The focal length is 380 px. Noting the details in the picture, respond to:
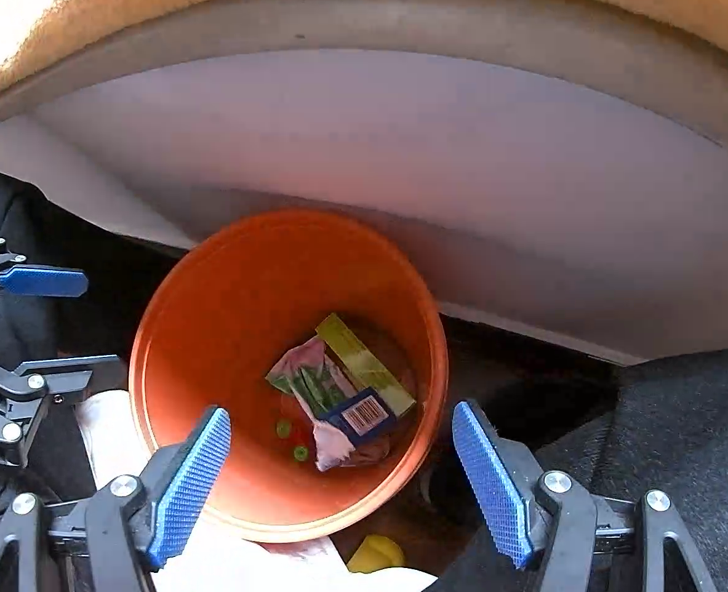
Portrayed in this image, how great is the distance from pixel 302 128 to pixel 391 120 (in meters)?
0.051

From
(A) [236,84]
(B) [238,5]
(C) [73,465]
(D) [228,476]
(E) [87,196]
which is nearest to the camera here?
(B) [238,5]

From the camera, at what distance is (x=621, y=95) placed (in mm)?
78

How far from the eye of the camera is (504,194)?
181 mm

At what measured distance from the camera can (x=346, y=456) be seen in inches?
13.94

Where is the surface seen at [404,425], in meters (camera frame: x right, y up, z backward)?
(0.042, -0.133, -0.374)

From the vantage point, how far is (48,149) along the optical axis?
0.249 m

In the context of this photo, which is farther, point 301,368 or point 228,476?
point 301,368

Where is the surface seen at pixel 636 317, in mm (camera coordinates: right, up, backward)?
(224, -15, -252)

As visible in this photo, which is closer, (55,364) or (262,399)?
(55,364)

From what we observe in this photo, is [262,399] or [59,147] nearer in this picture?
[59,147]

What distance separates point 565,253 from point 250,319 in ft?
0.990

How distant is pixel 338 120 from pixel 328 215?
0.102 metres

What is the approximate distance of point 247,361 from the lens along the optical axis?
411 millimetres

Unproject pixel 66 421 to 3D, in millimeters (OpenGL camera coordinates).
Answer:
(-226, -93, -210)

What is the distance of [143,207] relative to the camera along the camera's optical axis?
39.8 centimetres

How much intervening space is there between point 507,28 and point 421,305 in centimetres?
17.5

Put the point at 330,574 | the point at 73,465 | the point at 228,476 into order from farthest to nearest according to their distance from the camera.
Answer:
the point at 228,476 > the point at 330,574 > the point at 73,465

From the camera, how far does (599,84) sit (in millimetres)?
79

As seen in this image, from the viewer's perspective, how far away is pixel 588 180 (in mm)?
143

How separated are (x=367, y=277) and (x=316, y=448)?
0.187 metres

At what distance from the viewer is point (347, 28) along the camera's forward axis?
0.304 feet

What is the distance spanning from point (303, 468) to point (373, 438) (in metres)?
0.087
